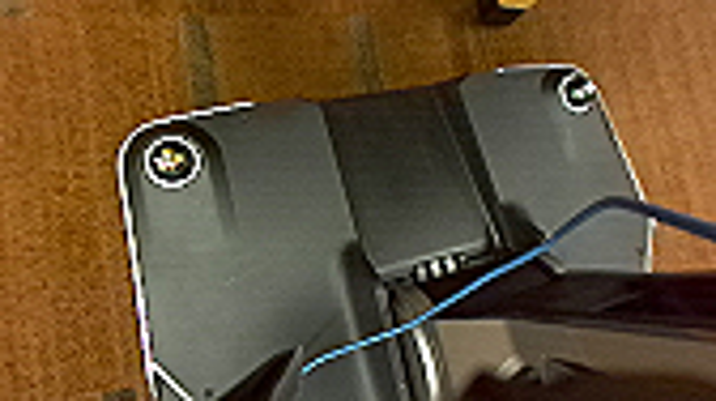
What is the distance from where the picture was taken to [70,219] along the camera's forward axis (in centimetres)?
62.5

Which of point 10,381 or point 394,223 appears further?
point 10,381

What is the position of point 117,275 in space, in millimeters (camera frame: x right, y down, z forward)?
(-392, 122, 630)

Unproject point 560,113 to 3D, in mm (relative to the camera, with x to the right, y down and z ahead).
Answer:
(285, -123, 543)

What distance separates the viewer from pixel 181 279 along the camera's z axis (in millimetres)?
390

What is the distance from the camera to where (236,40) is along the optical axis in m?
0.737

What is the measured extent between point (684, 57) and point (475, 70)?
0.647 metres

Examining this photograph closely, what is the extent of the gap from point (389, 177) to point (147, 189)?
275mm

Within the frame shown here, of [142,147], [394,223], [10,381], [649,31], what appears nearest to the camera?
[142,147]

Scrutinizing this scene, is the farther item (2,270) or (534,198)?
(2,270)

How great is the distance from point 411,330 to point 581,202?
324mm

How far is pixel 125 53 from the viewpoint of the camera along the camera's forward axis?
68.0 cm

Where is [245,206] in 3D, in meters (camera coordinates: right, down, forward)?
(-0.121, 0.007, 0.417)

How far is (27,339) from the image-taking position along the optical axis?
591 mm

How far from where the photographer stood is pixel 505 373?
0.258 metres

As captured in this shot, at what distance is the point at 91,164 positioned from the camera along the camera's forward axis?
642mm

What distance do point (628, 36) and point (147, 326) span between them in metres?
1.237

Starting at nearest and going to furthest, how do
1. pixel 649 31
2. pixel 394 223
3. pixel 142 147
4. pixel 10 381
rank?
1. pixel 142 147
2. pixel 394 223
3. pixel 10 381
4. pixel 649 31

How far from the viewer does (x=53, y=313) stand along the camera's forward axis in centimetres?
60.2

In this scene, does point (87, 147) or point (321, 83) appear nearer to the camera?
point (87, 147)

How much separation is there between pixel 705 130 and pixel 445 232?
100.8 centimetres

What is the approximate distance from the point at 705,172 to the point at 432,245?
0.983 meters

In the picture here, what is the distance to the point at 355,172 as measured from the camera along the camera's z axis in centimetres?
48.6
